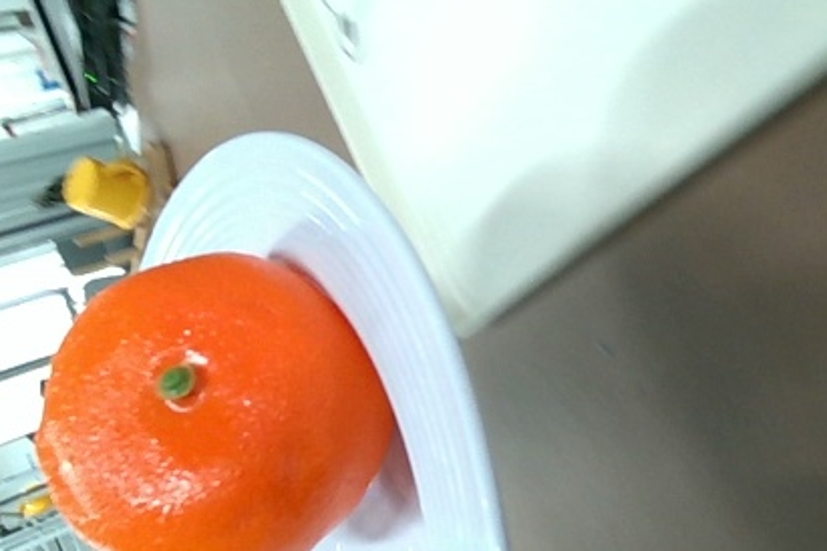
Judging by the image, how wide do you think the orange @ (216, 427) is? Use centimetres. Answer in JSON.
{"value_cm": 7.0}
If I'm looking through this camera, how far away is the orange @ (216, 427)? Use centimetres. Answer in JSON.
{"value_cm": 15.1}
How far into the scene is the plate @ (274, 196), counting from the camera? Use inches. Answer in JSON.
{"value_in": 7.1}
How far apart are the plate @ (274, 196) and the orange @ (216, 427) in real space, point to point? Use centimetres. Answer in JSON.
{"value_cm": 5.8}
